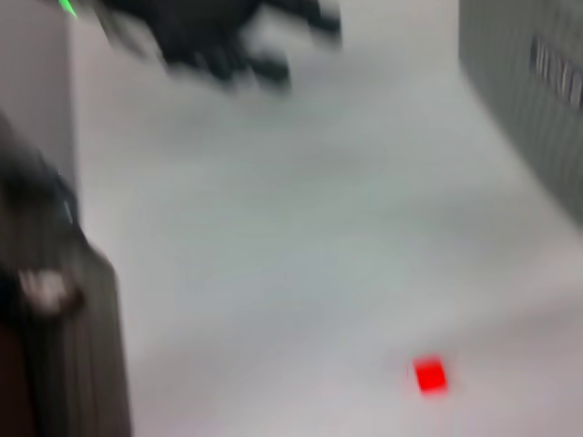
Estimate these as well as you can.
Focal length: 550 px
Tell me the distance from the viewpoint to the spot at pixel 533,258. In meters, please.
Depth: 0.38 m.
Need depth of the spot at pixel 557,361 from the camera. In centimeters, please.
Maybe 33 cm.
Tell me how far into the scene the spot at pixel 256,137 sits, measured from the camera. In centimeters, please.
Roughly 51 cm.
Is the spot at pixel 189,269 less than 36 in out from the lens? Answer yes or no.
Yes
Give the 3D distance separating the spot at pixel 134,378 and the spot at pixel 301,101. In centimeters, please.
Around 30 cm.
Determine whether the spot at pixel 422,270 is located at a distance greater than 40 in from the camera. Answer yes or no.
No
